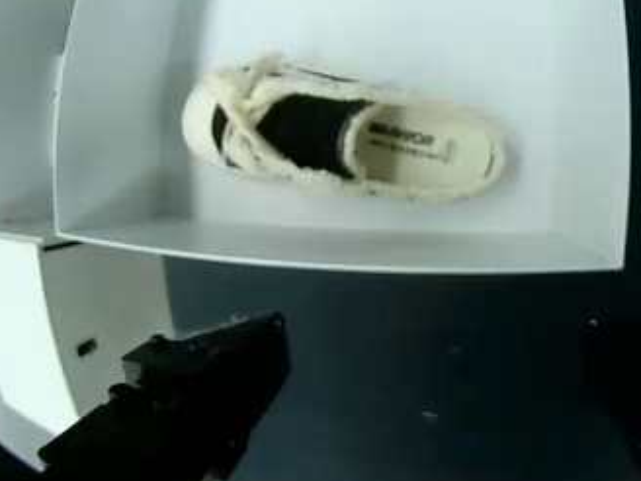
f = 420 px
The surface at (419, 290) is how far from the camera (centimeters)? It's roughly 34.5 centimeters from the lens.
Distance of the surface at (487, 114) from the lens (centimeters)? Approximately 30.7 centimeters.
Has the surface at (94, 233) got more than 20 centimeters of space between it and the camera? yes
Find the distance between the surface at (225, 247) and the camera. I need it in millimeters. Roughly 263 millimeters.
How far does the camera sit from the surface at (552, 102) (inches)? 11.4 inches.
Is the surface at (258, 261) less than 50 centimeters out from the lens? yes
